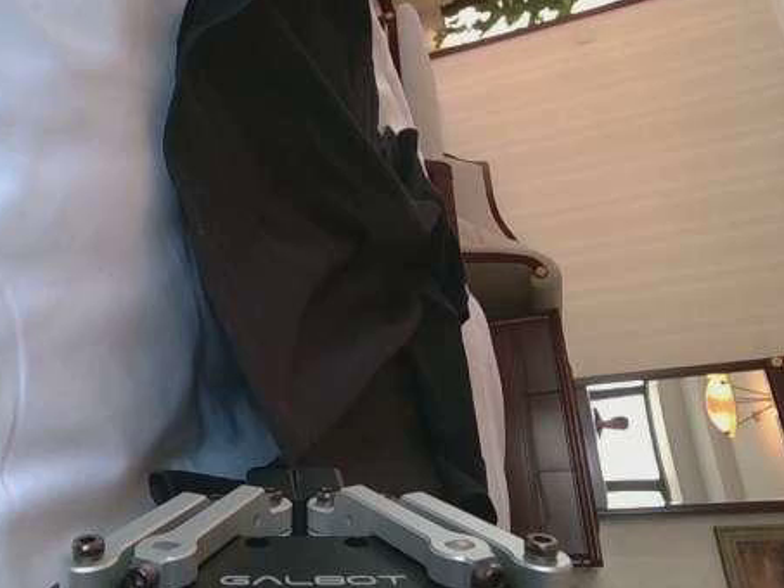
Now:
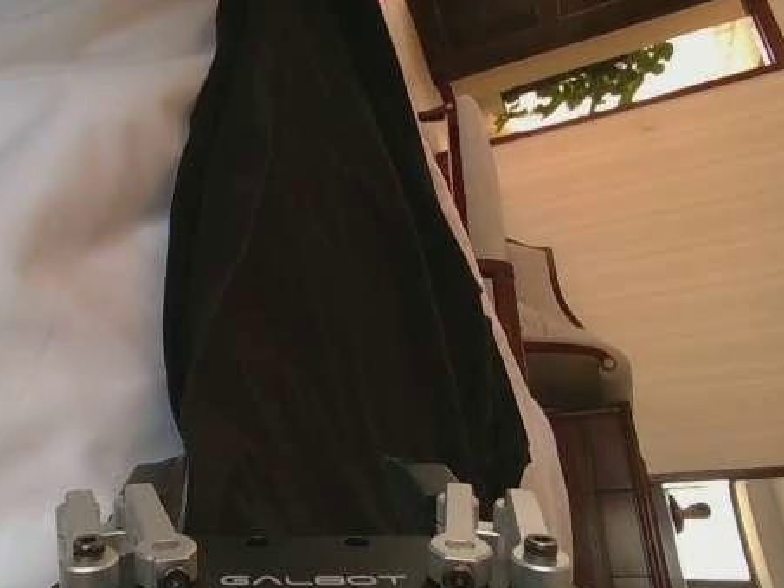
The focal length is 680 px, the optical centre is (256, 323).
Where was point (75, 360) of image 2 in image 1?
out of view
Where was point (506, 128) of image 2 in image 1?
[445, 43]
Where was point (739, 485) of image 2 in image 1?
[653, 386]
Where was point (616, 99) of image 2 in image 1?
[553, 14]
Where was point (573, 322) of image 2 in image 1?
[507, 234]
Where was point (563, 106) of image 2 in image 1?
[501, 21]
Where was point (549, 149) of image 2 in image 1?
[487, 63]
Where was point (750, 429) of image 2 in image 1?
[667, 333]
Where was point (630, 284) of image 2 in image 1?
[562, 197]
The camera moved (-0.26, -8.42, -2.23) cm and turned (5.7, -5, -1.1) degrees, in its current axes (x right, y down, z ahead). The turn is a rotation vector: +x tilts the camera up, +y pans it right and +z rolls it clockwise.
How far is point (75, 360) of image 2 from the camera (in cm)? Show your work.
Same point in image 1: out of view, so can't triangulate
Depth ≈ 24.0 cm
